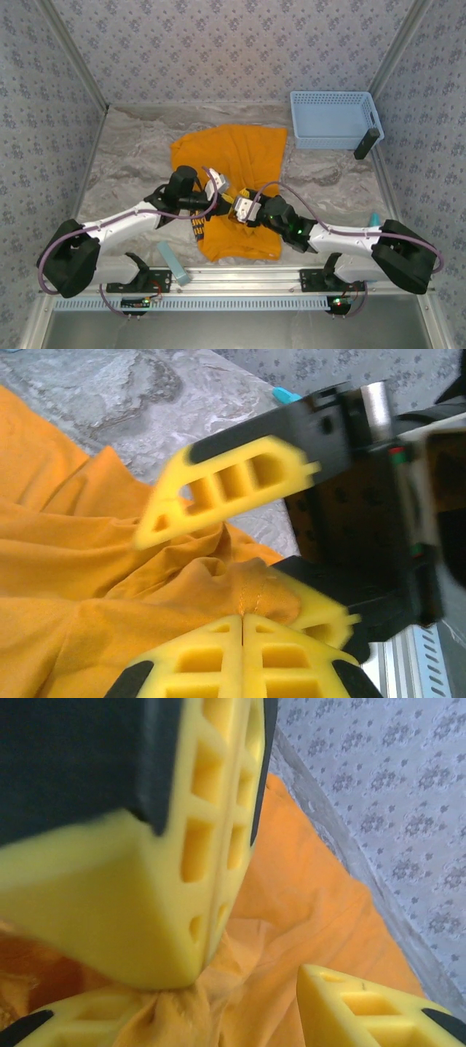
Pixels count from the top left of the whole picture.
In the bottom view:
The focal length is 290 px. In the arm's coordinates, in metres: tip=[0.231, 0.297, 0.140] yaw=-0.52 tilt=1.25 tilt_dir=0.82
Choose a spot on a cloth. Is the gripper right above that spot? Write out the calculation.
Cloth: at (313, 902)
Where the gripper would land: (129, 1044)
Gap right in the picture ≈ 0.183 m
Gap up in the picture ≈ 0.168 m
Picture right, in the arm's axes = (cos(yaw), sin(yaw)) = (cos(-0.52), sin(-0.52)) = (0.868, -0.497)
Picture up, in the arm's axes = (-sin(yaw), cos(yaw)) = (0.497, 0.868)
Move = gap right × picture right + gap up × picture up = 0.183 × (0.868, -0.497) + 0.168 × (0.497, 0.868) = (0.242, 0.055) m
New position = tip + move = (0.231, 0.297) + (0.242, 0.055) = (0.473, 0.352) m
Length of the move = √(0.242² + 0.055²) = 0.248 m
Lined up (within 0.02 m)? 0.248 ≥ 0.02, so no
